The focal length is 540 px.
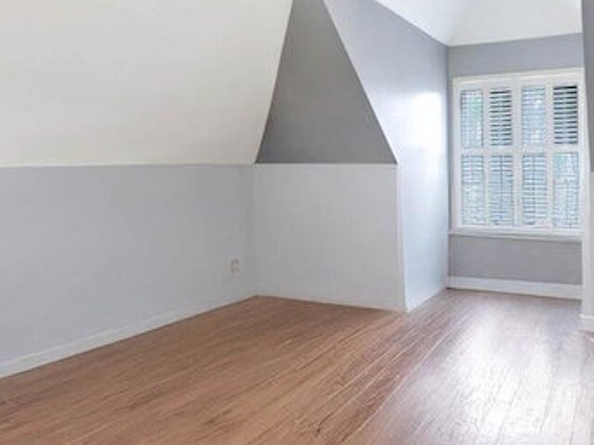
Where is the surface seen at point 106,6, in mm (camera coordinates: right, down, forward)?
(-968, -1121, 2822)

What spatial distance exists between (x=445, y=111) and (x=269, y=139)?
5.89ft

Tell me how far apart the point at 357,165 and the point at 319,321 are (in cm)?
133

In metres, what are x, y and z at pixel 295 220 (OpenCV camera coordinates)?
(0.00, -0.03, 5.11)

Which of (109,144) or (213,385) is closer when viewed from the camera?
(213,385)

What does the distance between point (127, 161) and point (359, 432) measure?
2607mm

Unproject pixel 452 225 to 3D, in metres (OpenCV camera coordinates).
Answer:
(1.59, 0.03, 5.37)

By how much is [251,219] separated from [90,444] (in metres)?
2.86

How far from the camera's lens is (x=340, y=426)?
2.68 meters

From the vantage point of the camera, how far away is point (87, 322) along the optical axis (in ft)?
13.1

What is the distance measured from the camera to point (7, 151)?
337 cm

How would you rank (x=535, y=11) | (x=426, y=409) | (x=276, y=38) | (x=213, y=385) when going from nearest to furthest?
(x=426, y=409) < (x=213, y=385) < (x=276, y=38) < (x=535, y=11)

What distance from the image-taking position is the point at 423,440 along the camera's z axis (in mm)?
2481

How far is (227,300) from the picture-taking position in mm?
5113

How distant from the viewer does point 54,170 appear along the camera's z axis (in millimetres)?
3726

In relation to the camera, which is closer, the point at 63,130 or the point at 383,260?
the point at 63,130

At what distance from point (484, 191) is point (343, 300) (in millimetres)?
1768

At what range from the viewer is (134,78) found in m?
3.40

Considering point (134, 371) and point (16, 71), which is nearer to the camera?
point (16, 71)

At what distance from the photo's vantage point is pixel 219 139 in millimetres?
4595

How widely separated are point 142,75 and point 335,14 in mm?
1325

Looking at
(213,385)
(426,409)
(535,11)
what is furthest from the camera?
(535,11)

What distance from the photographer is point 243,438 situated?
104 inches
